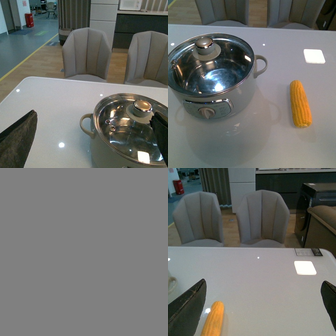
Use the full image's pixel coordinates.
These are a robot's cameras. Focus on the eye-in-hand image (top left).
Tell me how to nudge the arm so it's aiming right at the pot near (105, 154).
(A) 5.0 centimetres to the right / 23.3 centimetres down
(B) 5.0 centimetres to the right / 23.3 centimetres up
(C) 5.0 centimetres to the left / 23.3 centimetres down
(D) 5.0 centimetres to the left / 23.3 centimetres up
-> (A) 5.0 centimetres to the right / 23.3 centimetres down
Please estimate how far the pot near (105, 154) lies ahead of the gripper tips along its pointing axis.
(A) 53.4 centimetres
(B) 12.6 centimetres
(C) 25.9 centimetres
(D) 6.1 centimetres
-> (B) 12.6 centimetres
